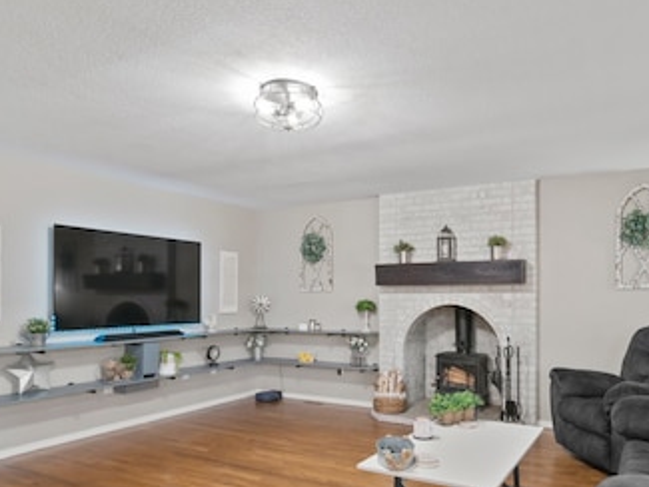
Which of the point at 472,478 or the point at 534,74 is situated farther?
the point at 534,74

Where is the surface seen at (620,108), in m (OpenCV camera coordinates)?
(1.79, -0.79, 3.13)

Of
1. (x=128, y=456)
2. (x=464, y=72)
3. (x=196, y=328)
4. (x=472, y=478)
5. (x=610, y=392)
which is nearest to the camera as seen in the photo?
(x=472, y=478)

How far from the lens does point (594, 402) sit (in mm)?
3513

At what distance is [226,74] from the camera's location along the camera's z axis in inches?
108

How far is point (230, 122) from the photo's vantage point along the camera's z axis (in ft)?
11.4

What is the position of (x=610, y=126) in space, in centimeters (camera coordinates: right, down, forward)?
(192, -76, 346)

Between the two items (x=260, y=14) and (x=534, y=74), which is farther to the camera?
(x=534, y=74)

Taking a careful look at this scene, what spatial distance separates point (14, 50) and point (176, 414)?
396 cm

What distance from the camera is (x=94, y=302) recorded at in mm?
4668

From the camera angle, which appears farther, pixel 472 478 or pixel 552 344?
pixel 552 344

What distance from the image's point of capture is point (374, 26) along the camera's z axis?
7.42 ft

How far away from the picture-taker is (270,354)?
6.65m

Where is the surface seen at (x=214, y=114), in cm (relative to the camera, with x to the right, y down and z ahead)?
(-66, -76, 332)

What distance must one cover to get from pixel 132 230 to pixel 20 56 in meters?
2.78

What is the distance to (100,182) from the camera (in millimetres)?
4989

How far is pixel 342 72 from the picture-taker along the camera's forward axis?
106 inches

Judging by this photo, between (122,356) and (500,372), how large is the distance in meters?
3.76

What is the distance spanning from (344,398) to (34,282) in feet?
11.5

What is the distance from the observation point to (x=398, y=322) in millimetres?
5651

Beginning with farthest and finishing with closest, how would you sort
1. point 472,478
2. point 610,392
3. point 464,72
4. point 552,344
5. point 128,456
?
point 552,344 → point 128,456 → point 610,392 → point 464,72 → point 472,478

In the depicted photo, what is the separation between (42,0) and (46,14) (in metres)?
0.10

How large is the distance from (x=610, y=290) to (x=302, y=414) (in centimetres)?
333
